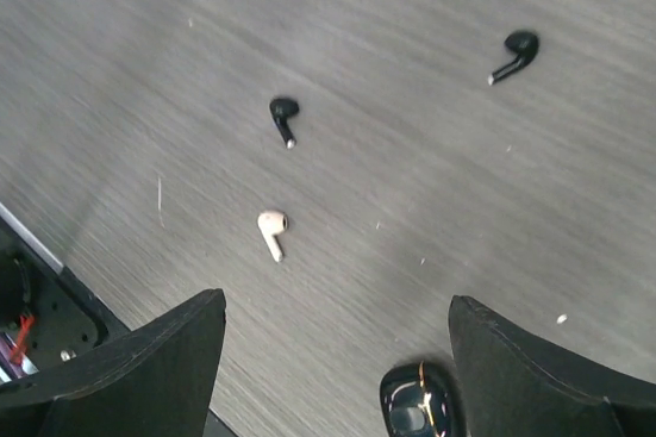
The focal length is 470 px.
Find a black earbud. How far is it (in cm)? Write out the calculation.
Pixel: (285, 107)
Edges: (285, 97), (285, 143)
Span in pixels = 143 - 97 = 46 px
Physical span ≈ 2.9 cm
Depth = focal length * physical span / span in pixels = 470 * 2.9 / 46 = 29.6 cm
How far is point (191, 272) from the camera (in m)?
0.33
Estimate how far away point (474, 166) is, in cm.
26.2
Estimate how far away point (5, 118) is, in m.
0.40
